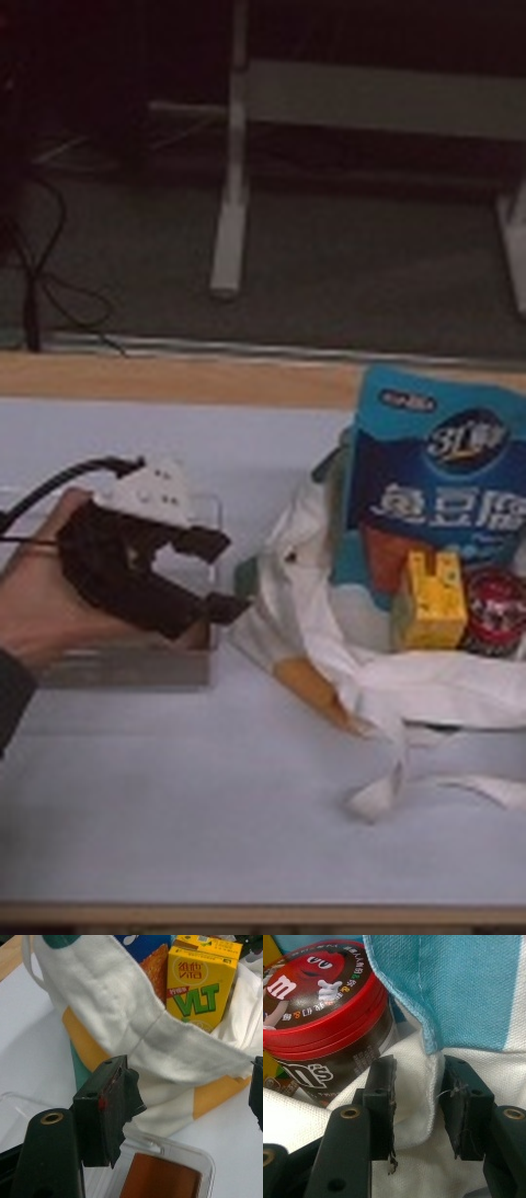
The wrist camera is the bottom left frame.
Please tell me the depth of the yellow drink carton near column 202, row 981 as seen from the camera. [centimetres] 22.2 centimetres
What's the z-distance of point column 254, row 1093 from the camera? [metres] 0.094 metres
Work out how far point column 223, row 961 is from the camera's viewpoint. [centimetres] 20.0 centimetres
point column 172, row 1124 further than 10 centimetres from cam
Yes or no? yes
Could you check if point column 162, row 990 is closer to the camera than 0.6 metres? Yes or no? yes
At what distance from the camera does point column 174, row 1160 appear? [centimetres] 16.2 centimetres
